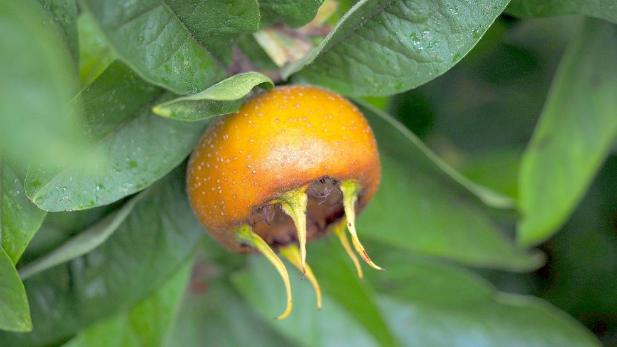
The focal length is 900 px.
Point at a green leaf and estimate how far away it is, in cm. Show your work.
Location: (115, 145)
Opposite edges: (42, 208), (169, 98)
Size in pixels = √((169 - 42)² + (208 - 98)²) = 168 px
Actual size ≈ 3.0 cm
Distance = focal length × actual size / size in pixels = 900 × 3.0 / 168 = 16.1 cm
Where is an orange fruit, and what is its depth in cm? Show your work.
Location: (285, 174)
Opposite edges: (198, 218), (371, 131)
Size in pixels = √((371 - 198)² + (218 - 131)²) = 194 px
Actual size ≈ 3.5 cm
Distance = focal length × actual size / size in pixels = 900 × 3.5 / 194 = 16.2 cm
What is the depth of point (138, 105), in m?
0.17
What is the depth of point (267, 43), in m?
0.18
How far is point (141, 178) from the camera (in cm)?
16.7
